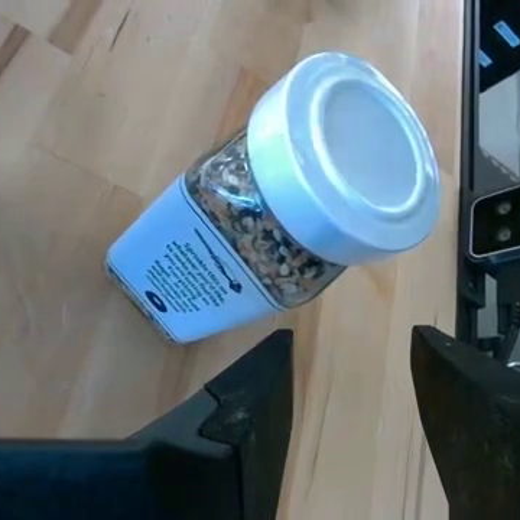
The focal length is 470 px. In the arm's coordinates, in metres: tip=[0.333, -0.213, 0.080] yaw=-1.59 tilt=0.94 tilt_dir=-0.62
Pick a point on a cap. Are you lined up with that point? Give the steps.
Cap: at (338, 143)
Going straight down, the gripper lands at: (192, 382)
Offset right in the picture: about -0.023 m (measured parallel to the ground, though from here the point appears right of the landing spot)
Offset up in the picture: about 0.034 m
Picture right, in the arm's axes = (cos(yaw), sin(yaw)) = (cos(-1.59), sin(-1.59)) = (-0.019, -1.000)
Picture up, in the arm's axes = (-sin(yaw), cos(yaw)) = (1.000, -0.019)
Move = offset right * picture right + offset up * picture up = -0.023 * (-0.019, -1.000) + 0.034 * (1.000, -0.019) = (0.034, 0.022) m
New position = tip + move = (0.333, -0.213) + (0.034, 0.022) = (0.367, -0.191) m
Length of the move = sqrt(0.034^2 + 0.022^2) = 0.040 m
Lined up (within 0.02 m)? 0.040 >= 0.02, so no
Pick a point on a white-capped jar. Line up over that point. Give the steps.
White-capped jar: at (306, 200)
Going straight down, the gripper lands at: (192, 382)
Offset right in the picture: about -0.029 m (measured parallel to the ground, though from here the point appears right of the landing spot)
Offset up in the picture: about 0.019 m
Picture right, in the arm's axes = (cos(yaw), sin(yaw)) = (cos(-1.59), sin(-1.59)) = (-0.019, -1.000)
Picture up, in the arm's axes = (-sin(yaw), cos(yaw)) = (1.000, -0.019)
Move = offset right * picture right + offset up * picture up = -0.029 * (-0.019, -1.000) + 0.019 * (1.000, -0.019) = (0.020, 0.029) m
New position = tip + move = (0.333, -0.213) + (0.020, 0.029) = (0.353, -0.184) m
Length of the move = sqrt(0.020^2 + 0.029^2) = 0.035 m
Already lined up (within 0.02 m)? 0.035 >= 0.02, so no
